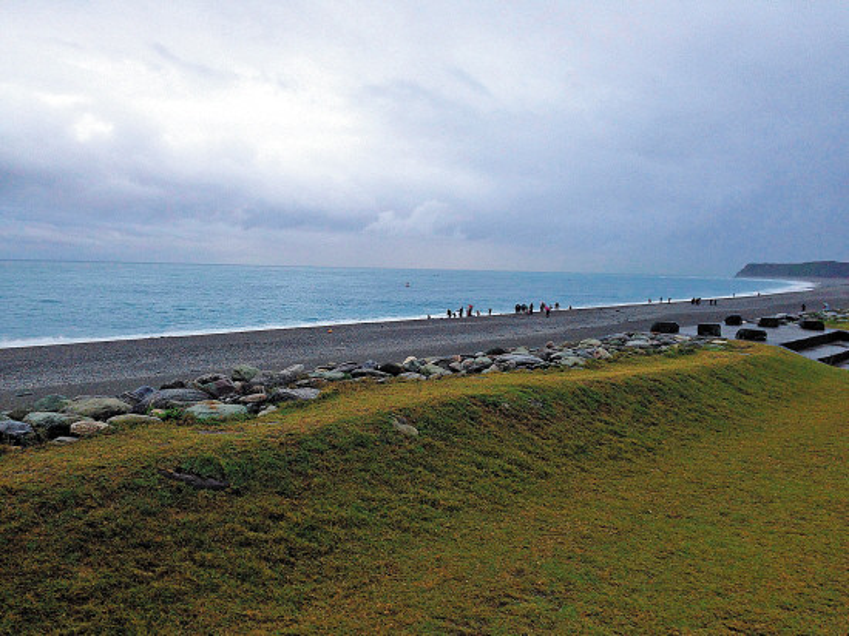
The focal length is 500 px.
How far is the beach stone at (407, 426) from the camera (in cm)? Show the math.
Opposite edges: (392, 421), (418, 436)
Physical size: about 45.7 cm
Size in the image = sqrt((418 - 392)^2 + (436 - 421)^2) = 30 px
Distance = focal length * physical size / size in the image = 500 * 45.7 / 30 = 761.7 cm
